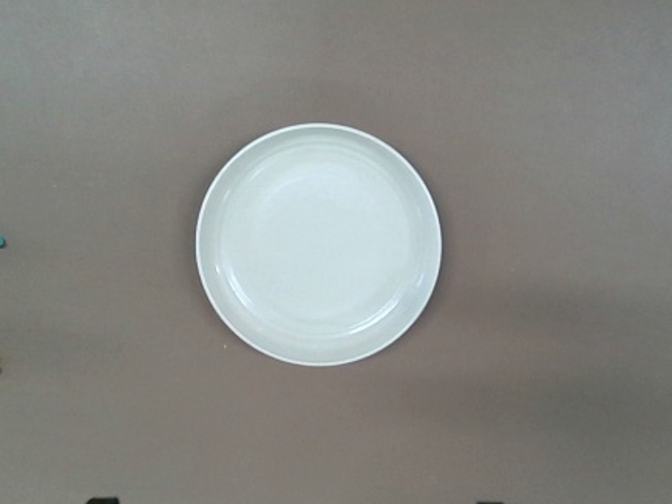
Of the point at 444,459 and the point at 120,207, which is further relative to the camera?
the point at 444,459

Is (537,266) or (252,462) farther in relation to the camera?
(252,462)

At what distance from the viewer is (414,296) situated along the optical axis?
0.504 meters

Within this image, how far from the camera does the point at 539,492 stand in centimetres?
55.4

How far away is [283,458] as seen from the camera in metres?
0.552

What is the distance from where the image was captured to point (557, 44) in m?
0.484

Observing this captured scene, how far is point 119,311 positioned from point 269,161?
0.190m

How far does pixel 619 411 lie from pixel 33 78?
1.904ft

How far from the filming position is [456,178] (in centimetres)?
50.4

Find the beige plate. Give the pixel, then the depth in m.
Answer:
(319,246), 0.511 m

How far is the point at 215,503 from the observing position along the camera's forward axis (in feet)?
1.845

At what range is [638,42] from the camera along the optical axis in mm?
483

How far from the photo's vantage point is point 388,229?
0.505 meters

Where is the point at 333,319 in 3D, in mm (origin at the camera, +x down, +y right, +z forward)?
(59, -2, 522)

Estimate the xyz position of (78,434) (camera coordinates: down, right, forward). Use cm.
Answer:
(17.1, -24.0, 55.1)

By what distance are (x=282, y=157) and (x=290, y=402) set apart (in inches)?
8.58

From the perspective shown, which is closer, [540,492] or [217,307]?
[217,307]

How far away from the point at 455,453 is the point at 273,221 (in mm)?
272
